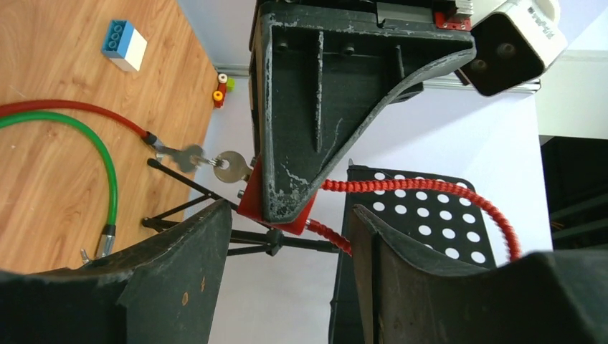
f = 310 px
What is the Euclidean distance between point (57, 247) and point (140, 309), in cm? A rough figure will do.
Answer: 53 centimetres
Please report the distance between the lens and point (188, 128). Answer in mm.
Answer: 806 millimetres
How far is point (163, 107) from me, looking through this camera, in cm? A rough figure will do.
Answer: 70 centimetres
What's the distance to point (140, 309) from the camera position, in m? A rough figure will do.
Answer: 0.07 metres
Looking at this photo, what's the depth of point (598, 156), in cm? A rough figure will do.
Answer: 222 centimetres
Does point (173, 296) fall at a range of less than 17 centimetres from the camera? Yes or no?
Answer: yes
